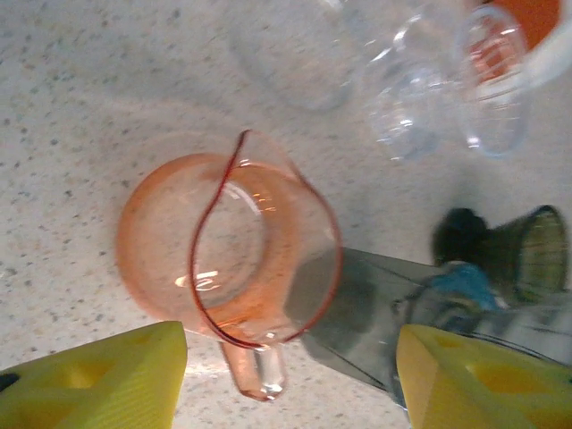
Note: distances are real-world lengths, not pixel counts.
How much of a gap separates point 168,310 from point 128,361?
0.149 metres

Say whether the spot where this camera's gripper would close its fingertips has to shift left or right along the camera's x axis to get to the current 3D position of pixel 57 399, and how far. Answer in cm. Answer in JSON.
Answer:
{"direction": "left", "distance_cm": 3.9}

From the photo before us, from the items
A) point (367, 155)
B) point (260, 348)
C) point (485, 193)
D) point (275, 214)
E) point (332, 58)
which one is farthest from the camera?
point (485, 193)

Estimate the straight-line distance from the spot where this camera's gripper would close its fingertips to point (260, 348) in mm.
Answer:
74

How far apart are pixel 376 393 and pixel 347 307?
0.144 meters

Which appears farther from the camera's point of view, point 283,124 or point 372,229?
point 372,229

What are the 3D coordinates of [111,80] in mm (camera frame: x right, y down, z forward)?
(-95, -72, 188)

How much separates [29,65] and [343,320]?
0.221 meters

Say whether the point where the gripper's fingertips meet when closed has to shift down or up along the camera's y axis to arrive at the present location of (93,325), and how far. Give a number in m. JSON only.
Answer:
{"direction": "down", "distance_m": 0.026}

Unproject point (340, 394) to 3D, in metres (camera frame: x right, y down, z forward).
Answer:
(0.046, 0.150, 0.288)

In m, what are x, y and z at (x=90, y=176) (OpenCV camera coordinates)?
(-0.104, -0.020, 0.184)

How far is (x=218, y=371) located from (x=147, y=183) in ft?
0.424

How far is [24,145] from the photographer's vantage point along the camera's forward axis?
6.62 inches

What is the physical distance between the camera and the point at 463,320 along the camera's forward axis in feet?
0.597

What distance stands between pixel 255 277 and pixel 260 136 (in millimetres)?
97

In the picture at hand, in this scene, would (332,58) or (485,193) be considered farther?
(485,193)

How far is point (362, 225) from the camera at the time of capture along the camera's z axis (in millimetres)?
293

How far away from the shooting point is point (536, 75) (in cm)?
34.0

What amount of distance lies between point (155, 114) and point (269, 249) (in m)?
0.114

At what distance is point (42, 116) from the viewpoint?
0.172 meters

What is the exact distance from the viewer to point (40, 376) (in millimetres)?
63

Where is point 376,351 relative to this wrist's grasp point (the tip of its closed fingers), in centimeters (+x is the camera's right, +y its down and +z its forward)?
(4.9, 4.2, 10.0)

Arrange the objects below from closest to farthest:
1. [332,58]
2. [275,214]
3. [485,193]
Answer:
[275,214], [332,58], [485,193]

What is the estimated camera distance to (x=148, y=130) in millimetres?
199

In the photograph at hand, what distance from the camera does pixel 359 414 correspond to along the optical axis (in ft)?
0.987

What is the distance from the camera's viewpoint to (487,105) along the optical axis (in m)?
0.385

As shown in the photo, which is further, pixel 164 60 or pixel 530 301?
pixel 530 301
